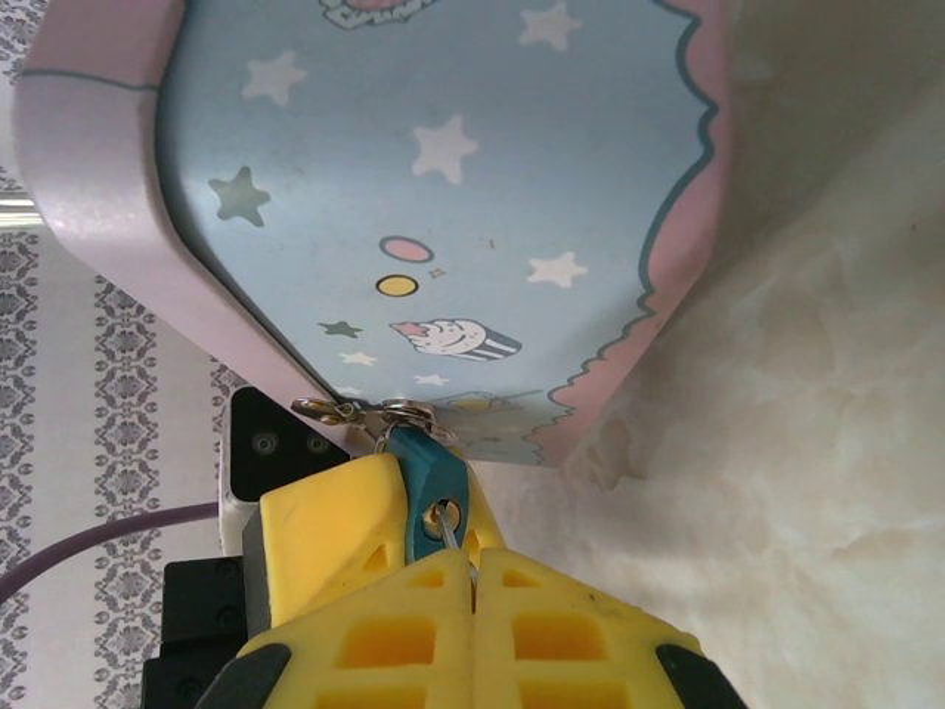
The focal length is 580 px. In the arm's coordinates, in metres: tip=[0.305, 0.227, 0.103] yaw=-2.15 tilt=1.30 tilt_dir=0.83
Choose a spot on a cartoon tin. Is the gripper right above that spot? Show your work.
Cartoon tin: at (473, 192)
Spot straight below the gripper: (914, 496)
Offset right in the image ≈ 0.016 m (measured in the arm's xy plane; from this camera angle, the point appears left of the landing spot)
Offset up in the image ≈ 0.059 m
Image right, in the arm's axes = (cos(yaw), sin(yaw)) = (cos(-2.15), sin(-2.15)) = (-0.547, -0.837)
Image up, in the arm's axes = (-sin(yaw), cos(yaw)) = (0.837, -0.547)
Move = offset right × image right + offset up × image up = 0.016 × (-0.547, -0.837) + 0.059 × (0.837, -0.547) = (0.041, -0.046) m
New position = tip + move = (0.305, 0.227) + (0.041, -0.046) = (0.346, 0.181) m
Distance to move = √(0.041² + (-0.046)²) = 0.062 m
Lined up (within 0.02 m)? 0.062 ≥ 0.02, so no
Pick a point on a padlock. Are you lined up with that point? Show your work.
Padlock: at (431, 483)
Spot straight below the gripper: (914, 496)
Offset right in the image ≈ -0.024 m
Offset up in the image ≈ 0.005 m
Image right, in the arm's axes = (cos(yaw), sin(yaw)) = (cos(-2.15), sin(-2.15)) = (-0.547, -0.837)
Image up, in the arm's axes = (-sin(yaw), cos(yaw)) = (0.837, -0.547)
Move = offset right × image right + offset up × image up = -0.024 × (-0.547, -0.837) + 0.005 × (0.837, -0.547) = (0.017, 0.017) m
New position = tip + move = (0.305, 0.227) + (0.017, 0.017) = (0.322, 0.244) m
Distance to move = √(0.017² + 0.017²) = 0.024 m
Lined up (within 0.02 m)? 0.024 ≥ 0.02, so no
